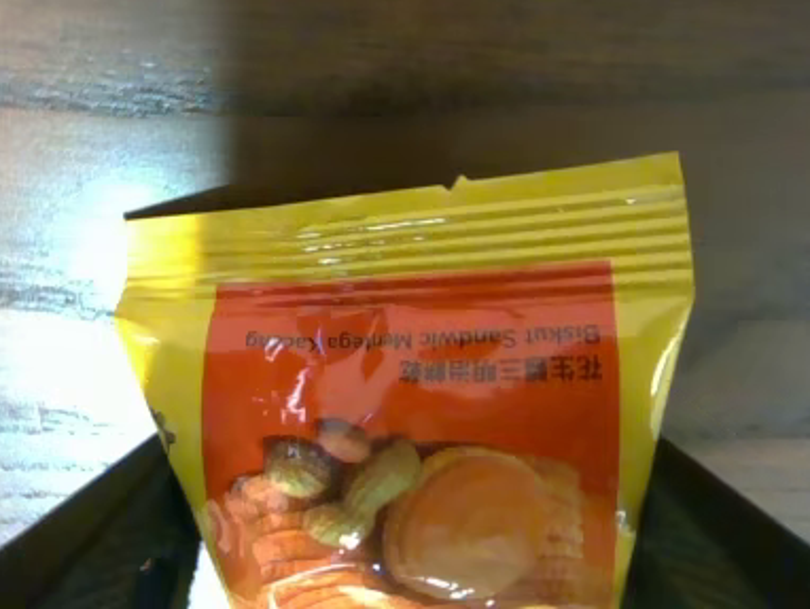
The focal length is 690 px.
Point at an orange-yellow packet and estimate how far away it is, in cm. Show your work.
Location: (401, 346)
Opposite edges: (163, 437), (669, 377)
Span in pixels = √((669 − 163)² + (437 − 377)²) = 510 px
True span ≈ 5.3 cm
Depth = focal length × true span ÷ span in pixels = 690 × 5.3 ÷ 510 = 7.2 cm
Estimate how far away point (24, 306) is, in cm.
9.2
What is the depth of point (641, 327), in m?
0.07
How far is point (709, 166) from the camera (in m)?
0.08
